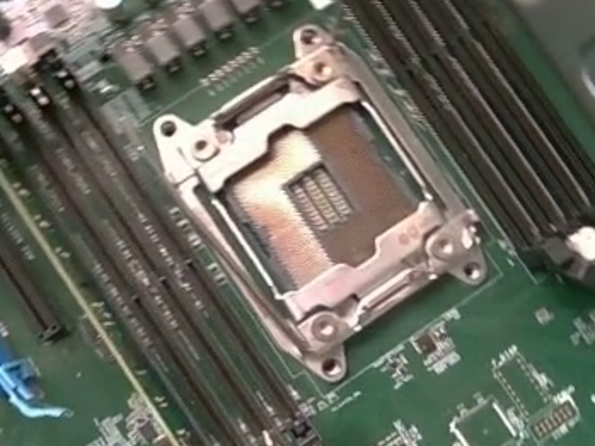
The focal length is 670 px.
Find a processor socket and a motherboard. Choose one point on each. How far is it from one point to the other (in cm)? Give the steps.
Processor socket: pixel (307, 182), depth ≈ 22.0 cm
Motherboard: pixel (115, 228), depth ≈ 21.8 cm
Difference in the image plane ≈ 6.4 cm
Depth difference = 22.0 - 21.8 = 0.2 cm
Straight-line distance = sqrt(difference in the image plane^2 + depth difference^2) = sqrt(6.4^2 + 0.2^2) = 6.4 cm
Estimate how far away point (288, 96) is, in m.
0.22
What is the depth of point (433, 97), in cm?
21.9
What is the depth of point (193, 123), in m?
0.22
